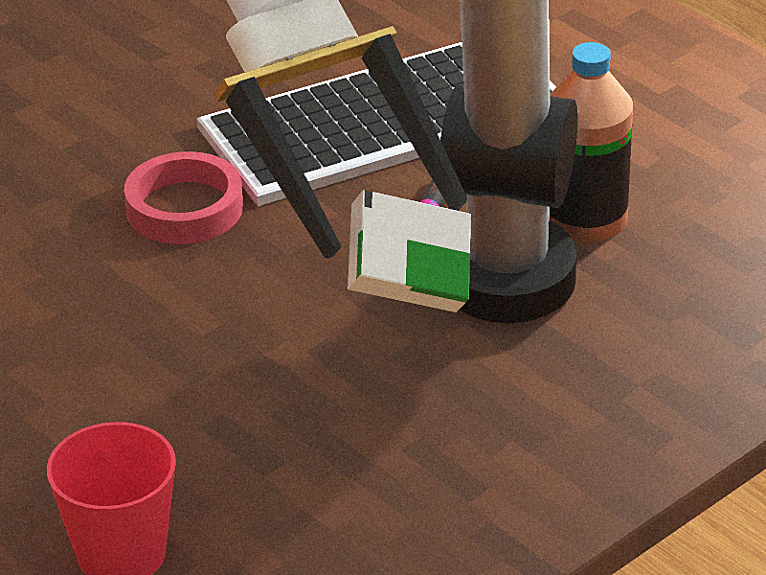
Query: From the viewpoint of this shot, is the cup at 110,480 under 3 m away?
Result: yes
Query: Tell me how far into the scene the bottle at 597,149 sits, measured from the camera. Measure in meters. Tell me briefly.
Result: Maybe 2.03 m.
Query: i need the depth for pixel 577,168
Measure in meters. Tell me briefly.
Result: 2.05 m from the camera.
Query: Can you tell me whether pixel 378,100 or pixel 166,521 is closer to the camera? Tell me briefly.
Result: Pixel 166,521.
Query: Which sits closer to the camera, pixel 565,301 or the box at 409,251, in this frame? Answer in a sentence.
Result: The box at 409,251 is nearer.
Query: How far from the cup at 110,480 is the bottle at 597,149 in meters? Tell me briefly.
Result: Around 0.49 m, point to point.
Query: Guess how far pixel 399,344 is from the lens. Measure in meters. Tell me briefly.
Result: Somewhere near 1.99 m.
